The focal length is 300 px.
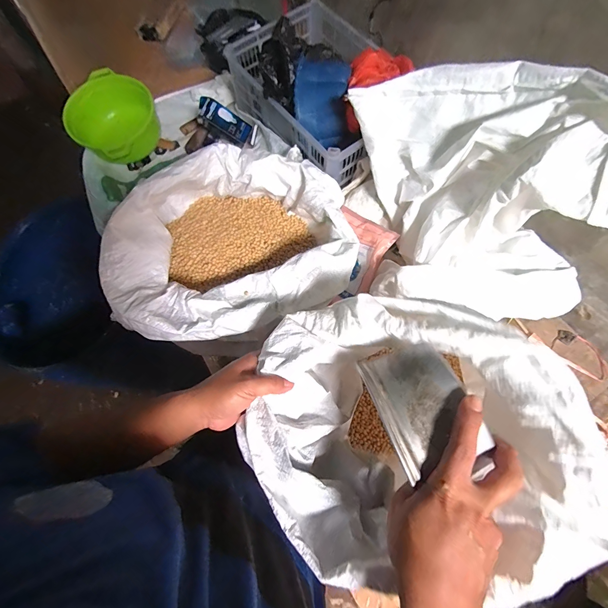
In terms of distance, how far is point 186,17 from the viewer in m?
1.11

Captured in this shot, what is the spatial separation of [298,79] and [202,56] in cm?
70.4

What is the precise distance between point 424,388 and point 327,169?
0.49 metres

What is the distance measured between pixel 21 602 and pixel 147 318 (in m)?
0.30

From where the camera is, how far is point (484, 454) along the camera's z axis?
0.889 ft

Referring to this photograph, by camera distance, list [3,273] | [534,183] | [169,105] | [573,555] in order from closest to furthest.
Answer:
1. [573,555]
2. [534,183]
3. [169,105]
4. [3,273]

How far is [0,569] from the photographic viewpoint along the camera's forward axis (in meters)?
0.17

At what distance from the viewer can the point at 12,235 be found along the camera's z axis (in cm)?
100.7

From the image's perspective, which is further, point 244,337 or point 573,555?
point 244,337

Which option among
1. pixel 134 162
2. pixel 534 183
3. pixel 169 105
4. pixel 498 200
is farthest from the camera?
pixel 169 105

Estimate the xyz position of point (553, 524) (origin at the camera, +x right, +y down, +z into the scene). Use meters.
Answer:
(0.219, 0.194, 0.262)

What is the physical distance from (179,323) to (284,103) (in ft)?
1.69

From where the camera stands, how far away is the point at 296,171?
552 mm

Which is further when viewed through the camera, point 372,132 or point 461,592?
point 372,132

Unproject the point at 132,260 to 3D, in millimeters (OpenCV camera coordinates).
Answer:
(-266, -68, 463)

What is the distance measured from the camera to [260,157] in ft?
1.77

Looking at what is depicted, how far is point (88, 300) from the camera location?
1187 millimetres

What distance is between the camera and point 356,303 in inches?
14.50

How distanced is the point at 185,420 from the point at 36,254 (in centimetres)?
111.7

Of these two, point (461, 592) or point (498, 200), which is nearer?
point (461, 592)

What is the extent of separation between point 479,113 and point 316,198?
0.30 m

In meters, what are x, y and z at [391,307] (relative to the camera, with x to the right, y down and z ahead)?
(0.112, 0.004, 0.380)

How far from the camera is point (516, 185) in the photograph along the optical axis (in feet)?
1.39
